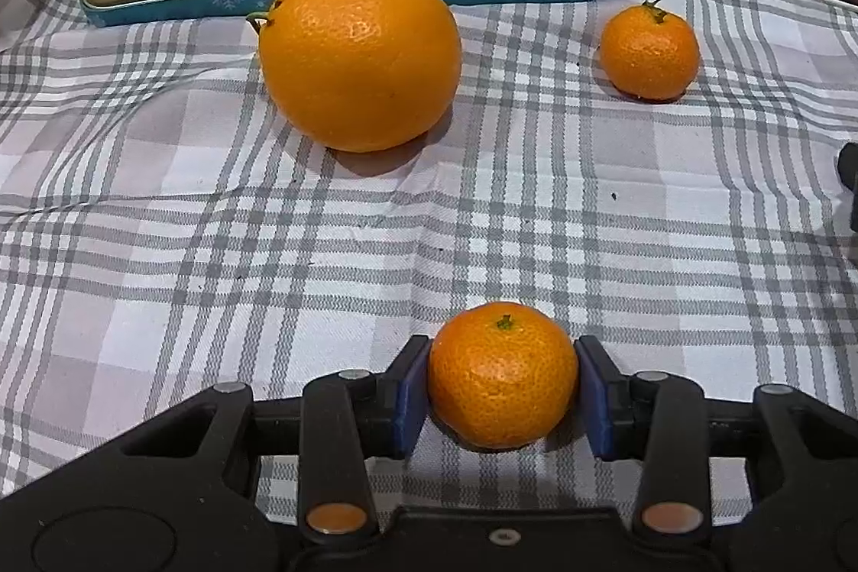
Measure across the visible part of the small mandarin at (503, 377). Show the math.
Real span ≈ 3.6 cm
Edges: (503, 302), (503, 450)
Span in the image = 450 − 302 = 148 px
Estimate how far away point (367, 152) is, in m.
0.20
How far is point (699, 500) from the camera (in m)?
0.06
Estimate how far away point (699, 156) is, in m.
0.21
